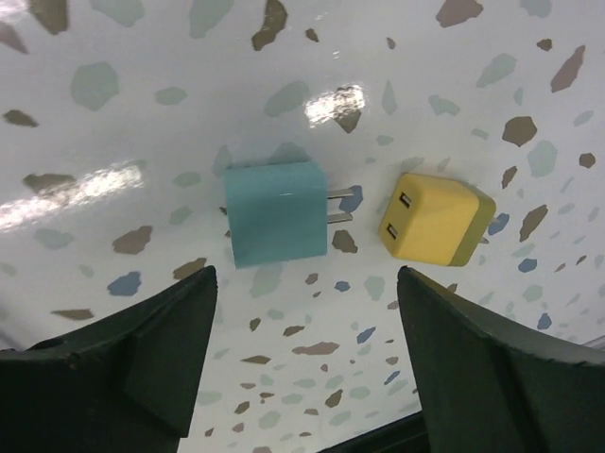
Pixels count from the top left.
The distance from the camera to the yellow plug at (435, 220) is 7.0in.
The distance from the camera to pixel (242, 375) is 9.4in.
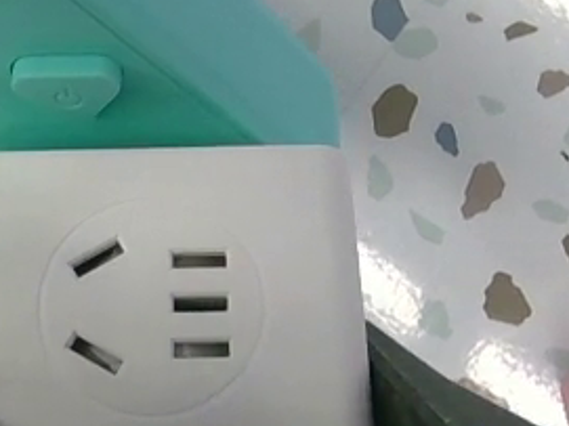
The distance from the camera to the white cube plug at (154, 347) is 4.2in.
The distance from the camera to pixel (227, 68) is 5.0in.
